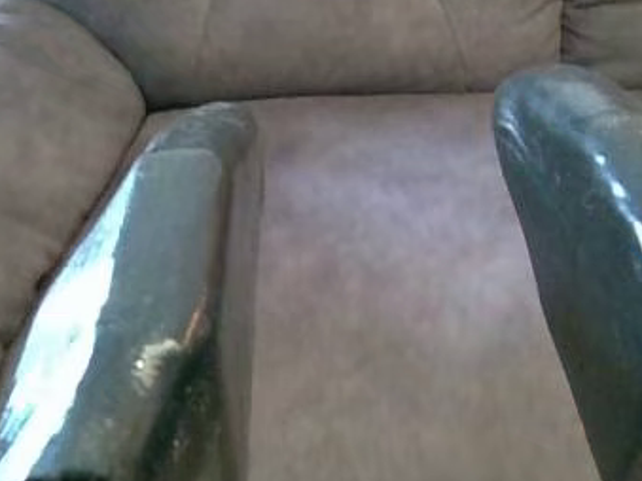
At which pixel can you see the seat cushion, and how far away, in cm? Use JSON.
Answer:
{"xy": [408, 275], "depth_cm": 51.7}

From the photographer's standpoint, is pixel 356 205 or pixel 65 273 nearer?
pixel 65 273

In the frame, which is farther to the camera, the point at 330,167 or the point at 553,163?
the point at 330,167

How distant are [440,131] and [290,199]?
0.566 feet

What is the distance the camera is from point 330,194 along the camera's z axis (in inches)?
23.45

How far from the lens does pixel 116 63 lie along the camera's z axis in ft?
2.46

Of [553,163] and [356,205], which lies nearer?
[553,163]

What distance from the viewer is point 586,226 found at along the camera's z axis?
0.07m

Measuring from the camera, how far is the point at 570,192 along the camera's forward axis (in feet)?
0.24

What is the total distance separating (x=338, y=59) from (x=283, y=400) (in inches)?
16.06

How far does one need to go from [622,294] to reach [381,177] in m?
0.55

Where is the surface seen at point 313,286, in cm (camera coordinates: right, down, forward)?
(-0.6, 2.9, 51.2)

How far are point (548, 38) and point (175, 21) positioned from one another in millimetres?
385

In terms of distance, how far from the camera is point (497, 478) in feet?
1.40

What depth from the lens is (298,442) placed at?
1.442 ft

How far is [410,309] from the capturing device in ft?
1.62

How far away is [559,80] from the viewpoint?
8.3cm

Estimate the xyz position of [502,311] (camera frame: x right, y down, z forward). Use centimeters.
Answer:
(11.4, 4.4, 49.1)
